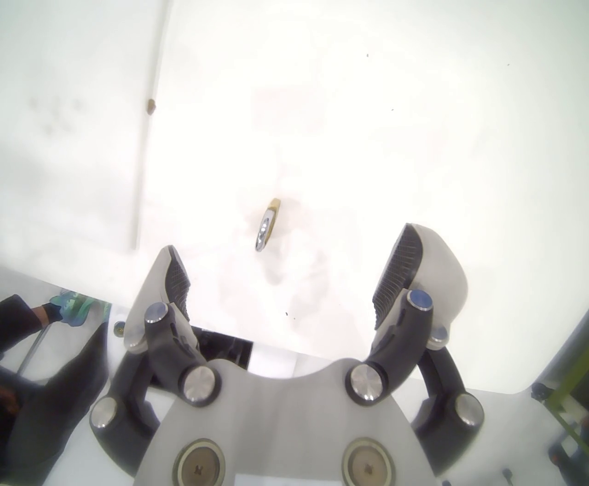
Distance (the padlock at <267, 224>, the surface at <347, 59>): 6.4 in
depth of the surface at <382, 143>: 8.2 in
camera depth of the surface at <447, 206>: 8.7 in
farther object (the padlock at <267, 224> | the surface at <447, 322>): the padlock at <267, 224>
lens-to-surface at <347, 59> distance: 7.4 in
